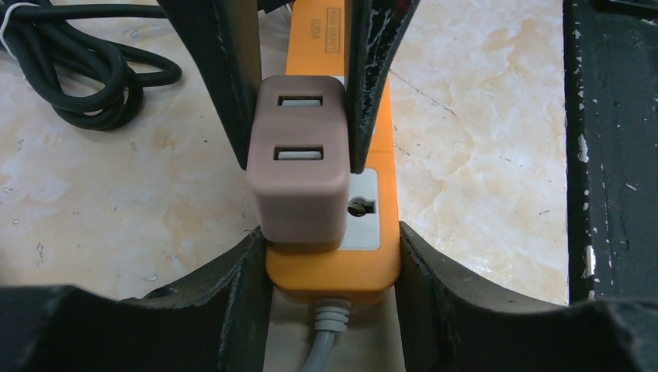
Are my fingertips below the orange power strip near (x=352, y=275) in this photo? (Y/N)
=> N
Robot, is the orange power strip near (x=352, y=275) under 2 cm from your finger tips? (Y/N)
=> N
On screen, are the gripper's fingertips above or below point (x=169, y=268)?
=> above
